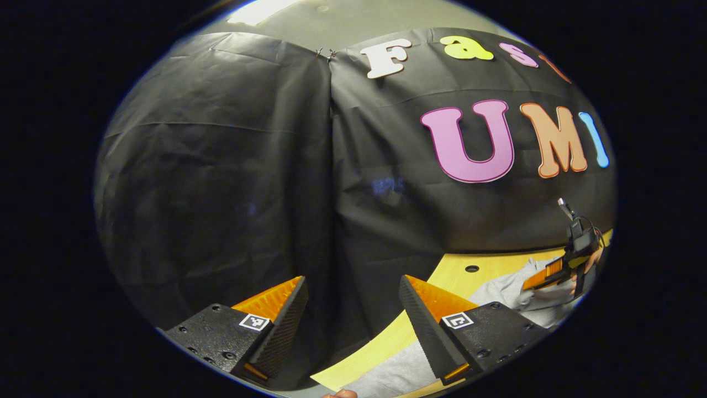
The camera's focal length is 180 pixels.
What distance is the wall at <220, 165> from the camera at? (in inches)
About 12.7 inches.
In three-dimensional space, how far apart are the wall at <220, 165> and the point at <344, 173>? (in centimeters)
About 47.3 centimeters.
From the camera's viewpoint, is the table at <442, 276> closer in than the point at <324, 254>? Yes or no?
Yes.
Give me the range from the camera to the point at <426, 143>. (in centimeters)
About 56.9 centimeters.
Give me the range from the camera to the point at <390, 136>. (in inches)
About 24.5 inches.
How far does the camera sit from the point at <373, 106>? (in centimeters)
About 62.8 centimeters.
